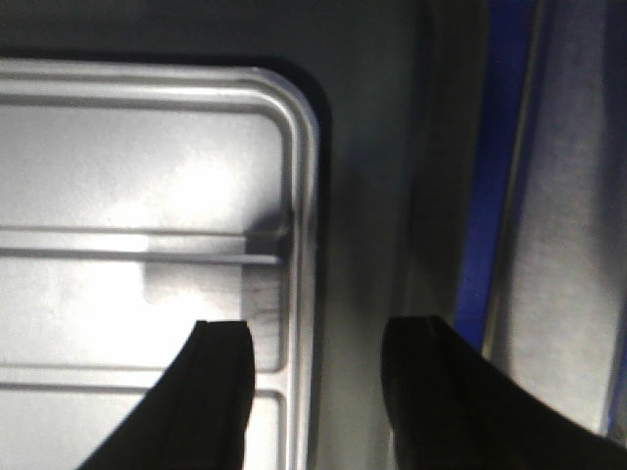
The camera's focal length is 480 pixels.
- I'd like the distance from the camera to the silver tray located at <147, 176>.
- 0.133m.
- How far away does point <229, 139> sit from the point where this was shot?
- 0.129m.
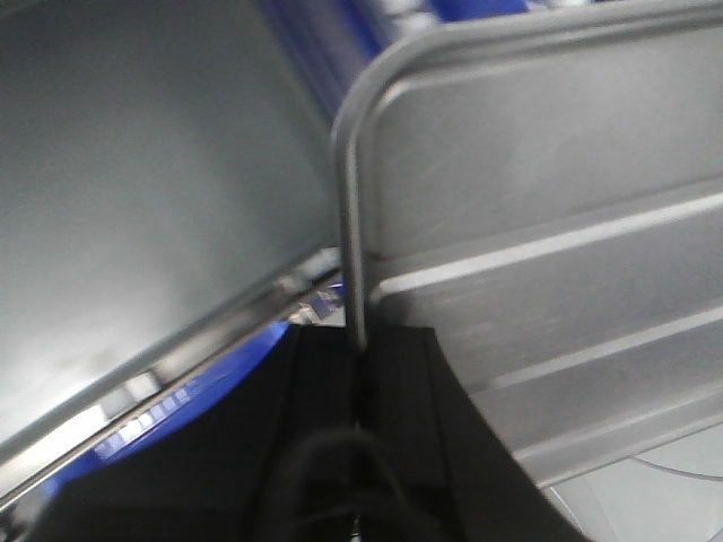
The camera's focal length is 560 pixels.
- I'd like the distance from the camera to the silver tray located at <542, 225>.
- 0.125m.
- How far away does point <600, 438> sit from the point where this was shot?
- 0.176m.
